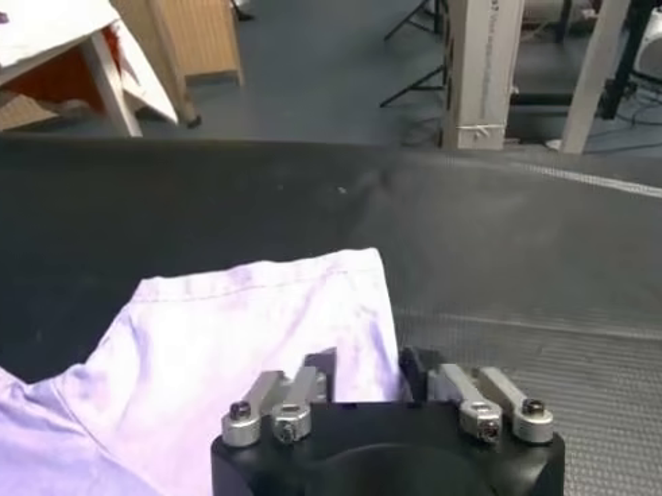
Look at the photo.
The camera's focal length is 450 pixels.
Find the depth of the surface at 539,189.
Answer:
It's about 319 mm away.
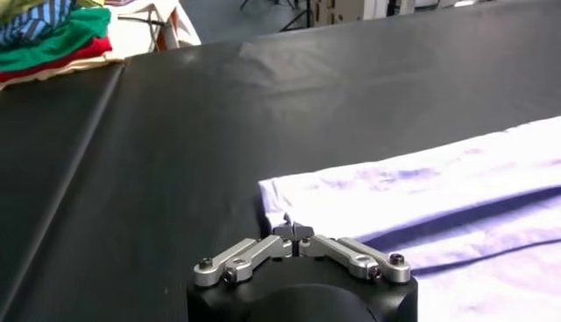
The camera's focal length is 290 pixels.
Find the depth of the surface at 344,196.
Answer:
It's about 281 mm away.
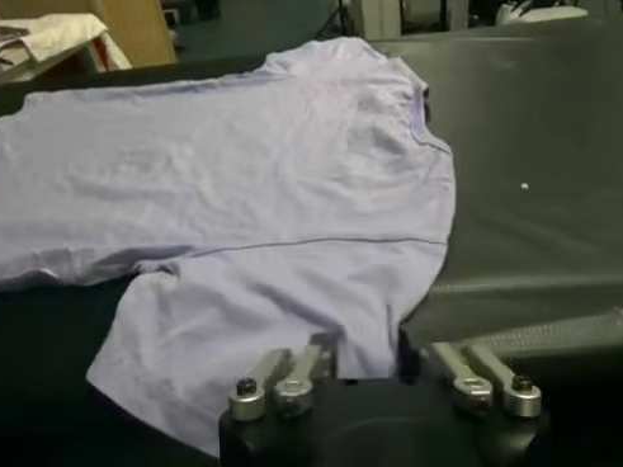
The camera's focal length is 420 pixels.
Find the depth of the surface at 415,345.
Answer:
It's about 225 mm away.
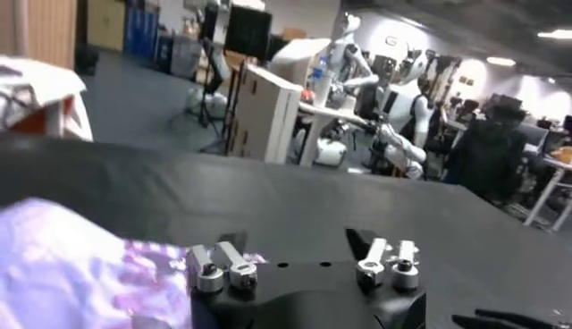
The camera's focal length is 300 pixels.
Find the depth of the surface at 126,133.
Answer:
It's about 2668 mm away.
